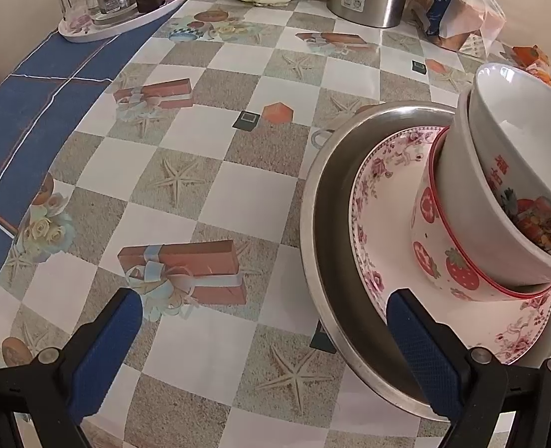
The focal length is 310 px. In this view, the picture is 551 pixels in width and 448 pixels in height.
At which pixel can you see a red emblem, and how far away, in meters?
[500, 167], 0.092 meters

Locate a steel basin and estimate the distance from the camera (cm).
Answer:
[329, 181], 18.4 cm

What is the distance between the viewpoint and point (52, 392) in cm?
5.1

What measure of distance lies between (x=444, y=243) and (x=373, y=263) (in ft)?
0.180

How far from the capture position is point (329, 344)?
19.7 cm

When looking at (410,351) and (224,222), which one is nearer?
(410,351)

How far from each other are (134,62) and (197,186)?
0.225 metres

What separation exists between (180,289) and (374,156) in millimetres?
165

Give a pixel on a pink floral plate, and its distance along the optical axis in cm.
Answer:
(383, 181), 20.7 cm

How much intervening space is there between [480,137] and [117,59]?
42.3cm

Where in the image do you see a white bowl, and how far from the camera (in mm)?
(459,181), 118 mm

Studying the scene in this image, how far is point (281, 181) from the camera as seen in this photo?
0.253 m

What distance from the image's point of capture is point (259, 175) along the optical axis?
0.837ft

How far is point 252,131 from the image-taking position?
0.903 ft

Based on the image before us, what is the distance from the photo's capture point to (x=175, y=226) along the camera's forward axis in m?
0.232

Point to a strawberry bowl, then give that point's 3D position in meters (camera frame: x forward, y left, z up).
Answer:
[443,257], at (0.141, -0.087, -0.018)

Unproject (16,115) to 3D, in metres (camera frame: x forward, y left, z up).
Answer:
(0.293, 0.363, 0.146)

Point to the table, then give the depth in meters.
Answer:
(183, 141), 0.270 meters

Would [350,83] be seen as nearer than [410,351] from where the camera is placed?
No

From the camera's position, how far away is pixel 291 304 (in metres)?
0.209

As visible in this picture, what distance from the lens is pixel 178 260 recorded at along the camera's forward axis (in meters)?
0.221

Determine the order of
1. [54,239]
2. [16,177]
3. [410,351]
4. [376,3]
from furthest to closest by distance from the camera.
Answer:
[376,3]
[16,177]
[54,239]
[410,351]

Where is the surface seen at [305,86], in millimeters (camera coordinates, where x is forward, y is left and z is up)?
(305, -33, 148)
